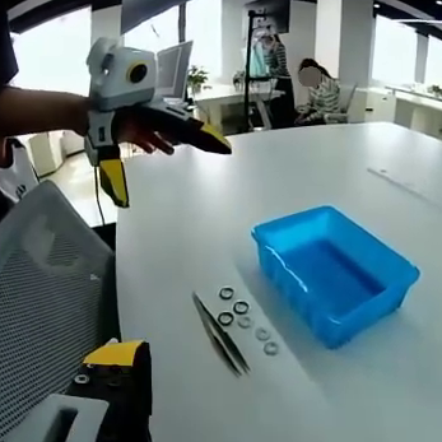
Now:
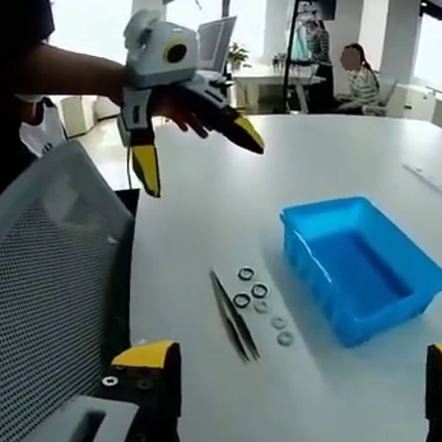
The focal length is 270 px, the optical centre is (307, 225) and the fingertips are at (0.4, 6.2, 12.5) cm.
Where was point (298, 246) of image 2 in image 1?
[272, 260]
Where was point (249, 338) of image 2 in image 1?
[238, 353]
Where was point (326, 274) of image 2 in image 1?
[302, 283]
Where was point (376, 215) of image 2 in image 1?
[344, 222]
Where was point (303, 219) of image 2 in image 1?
[274, 234]
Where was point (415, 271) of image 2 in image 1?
[387, 269]
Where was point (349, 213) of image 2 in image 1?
[318, 223]
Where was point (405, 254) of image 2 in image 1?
[375, 254]
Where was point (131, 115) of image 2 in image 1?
[97, 135]
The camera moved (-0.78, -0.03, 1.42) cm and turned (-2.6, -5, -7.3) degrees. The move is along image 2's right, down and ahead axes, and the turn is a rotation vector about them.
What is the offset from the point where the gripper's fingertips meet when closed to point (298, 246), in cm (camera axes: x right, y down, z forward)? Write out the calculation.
Match in image 1: (272, 260)
Lens distortion: small
Without the rotation = (272, 260) rotated by (2.6, 5, 7.3) degrees = (292, 244)
Parallax in x = 292 − 298 = -6 px, too small to triangulate
Estimated depth ≈ 28.0 cm
Right of the camera = (x − centre x) × depth ÷ focal length = (298 − 307) × 28.0 ÷ 270 = -0.9 cm
Down from the camera = (y − centre y) × depth ÷ focal length = (246 − 225) × 28.0 ÷ 270 = 2.2 cm
From the fingertips = (right, down, depth) − fingertips = (-0.9, 2.2, 28.0) − (0.4, 6.2, 12.5) = (-1.3, -4.0, 15.5) cm
Would the fingertips close on that exact spot? no
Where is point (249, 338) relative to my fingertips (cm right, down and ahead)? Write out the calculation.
Match in image 1: (238, 353)
Lens distortion: too large to triangulate
Estimated depth ≈ 22.8 cm
Right of the camera ≈ -5.3 cm
Down from the camera ≈ 10.3 cm
From the fingertips = (right, down, depth) − fingertips = (-5.3, 10.3, 22.8) − (0.4, 6.2, 12.5) = (-5.7, 4.1, 10.3) cm
Would the fingertips close on that exact spot? no
